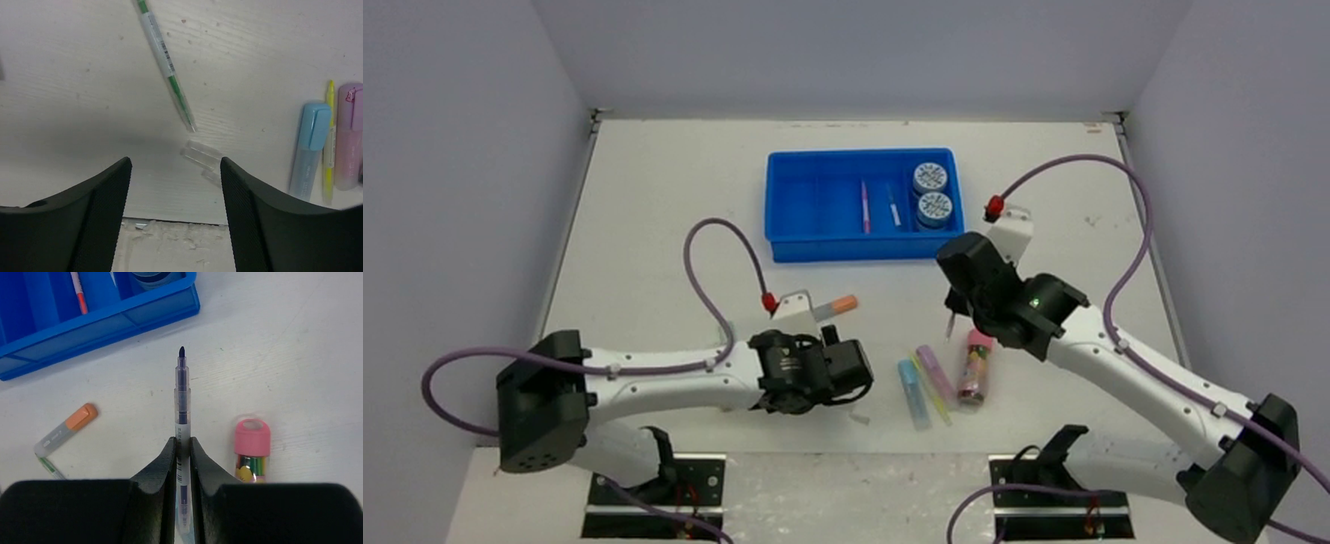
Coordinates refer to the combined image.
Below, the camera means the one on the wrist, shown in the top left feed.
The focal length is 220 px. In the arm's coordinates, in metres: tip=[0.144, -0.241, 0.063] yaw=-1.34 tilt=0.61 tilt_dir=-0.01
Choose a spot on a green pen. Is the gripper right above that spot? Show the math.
Green pen: at (168, 70)
Going straight down, the gripper lands at: (165, 148)
Offset right in the picture ≈ 0.004 m
Offset up in the picture ≈ 0.068 m
Picture right, in the arm's axes = (cos(yaw), sin(yaw)) = (cos(-1.34), sin(-1.34)) = (0.229, -0.973)
Picture up, in the arm's axes = (-sin(yaw), cos(yaw)) = (0.973, 0.229)
Move = offset right × picture right + offset up × picture up = 0.004 × (0.229, -0.973) + 0.068 × (0.973, 0.229) = (0.067, 0.012) m
New position = tip + move = (0.144, -0.241) + (0.067, 0.012) = (0.211, -0.229) m
Distance to move = √(0.067² + 0.012²) = 0.068 m
Lined up (within 0.02 m)? 0.068 ≥ 0.02, so no
